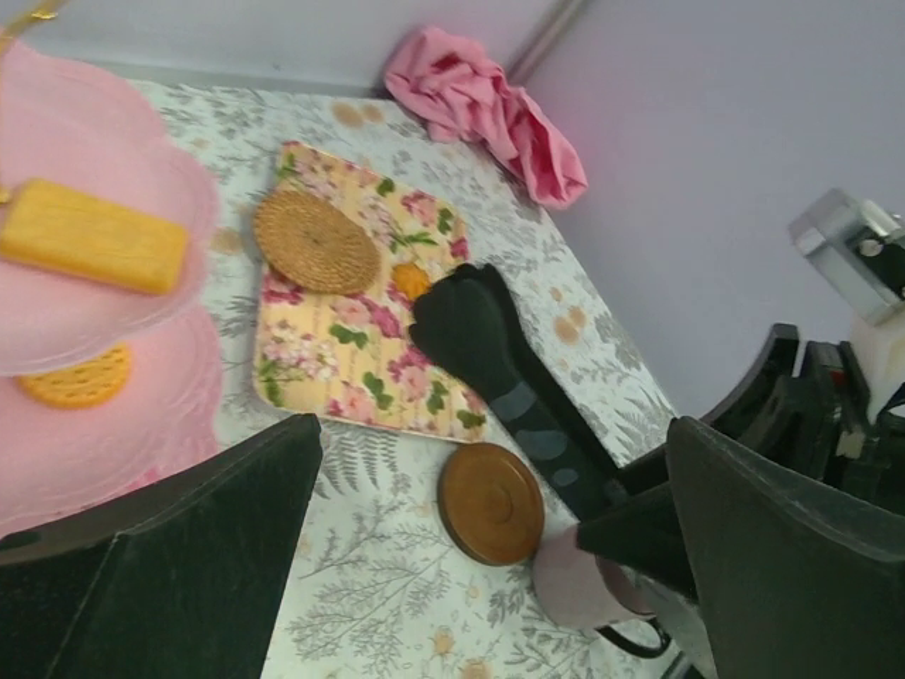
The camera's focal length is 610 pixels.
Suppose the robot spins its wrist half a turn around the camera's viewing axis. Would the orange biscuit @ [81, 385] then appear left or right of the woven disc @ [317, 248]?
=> Right.
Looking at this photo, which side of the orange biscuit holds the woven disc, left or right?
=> Right.
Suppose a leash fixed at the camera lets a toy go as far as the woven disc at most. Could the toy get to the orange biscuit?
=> Yes.
